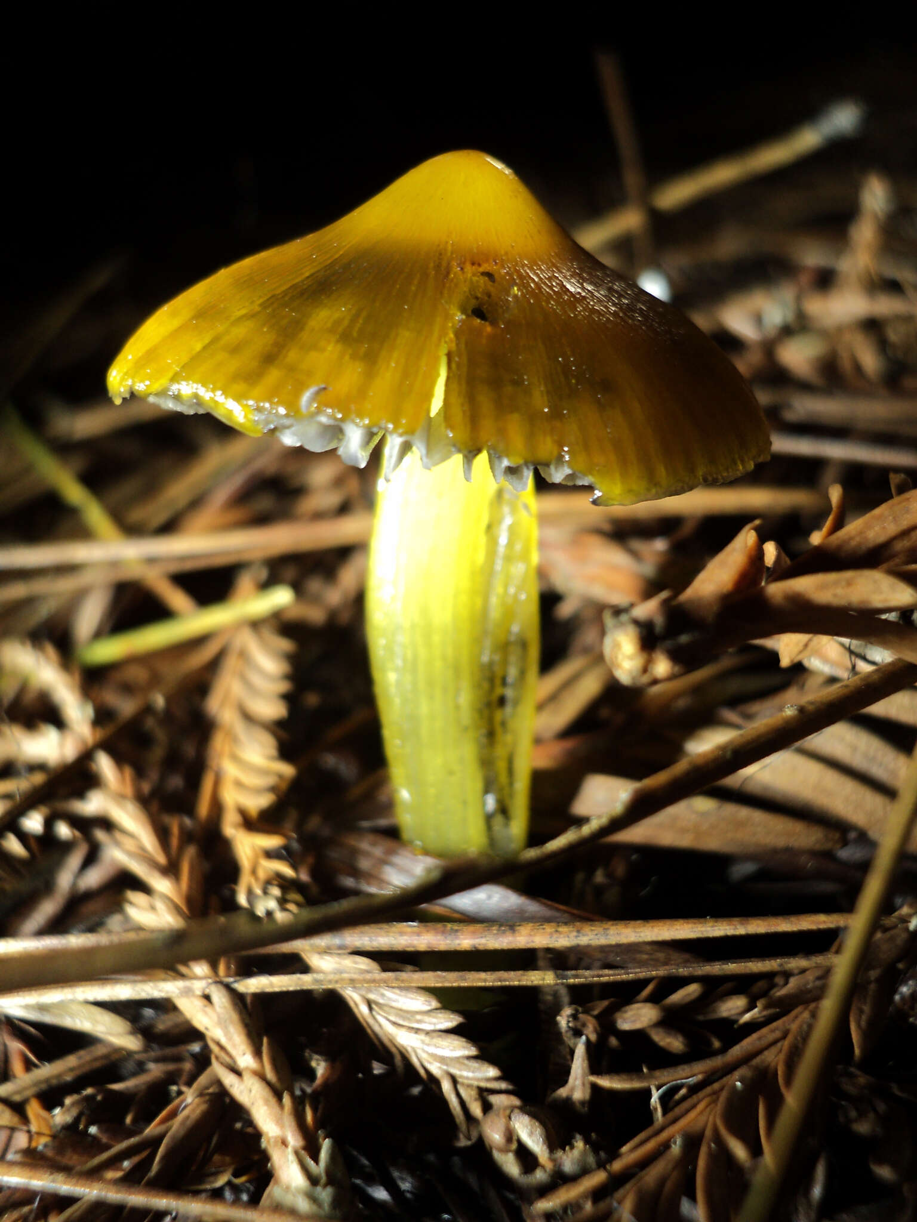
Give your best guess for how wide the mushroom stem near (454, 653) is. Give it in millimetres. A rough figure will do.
Somewhere near 10 mm.
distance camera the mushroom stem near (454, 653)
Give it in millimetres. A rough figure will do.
59 mm, roughly.
